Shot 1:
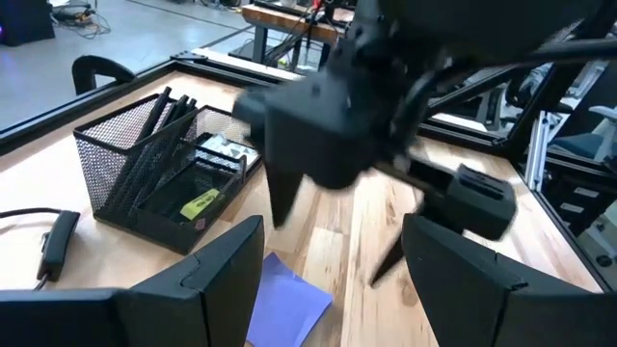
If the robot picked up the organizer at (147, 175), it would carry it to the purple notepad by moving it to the right in the frame.
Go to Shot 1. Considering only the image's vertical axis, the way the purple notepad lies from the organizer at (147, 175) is down.
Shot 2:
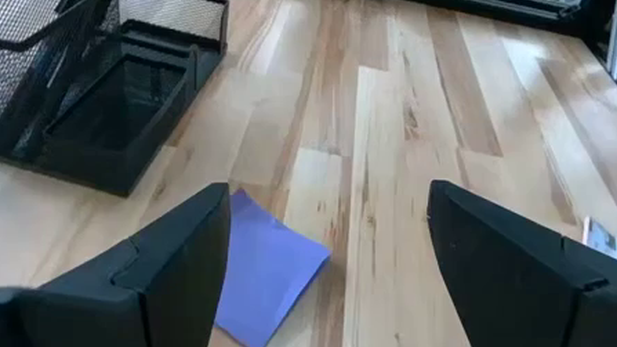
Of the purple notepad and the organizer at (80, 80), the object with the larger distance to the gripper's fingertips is the organizer.
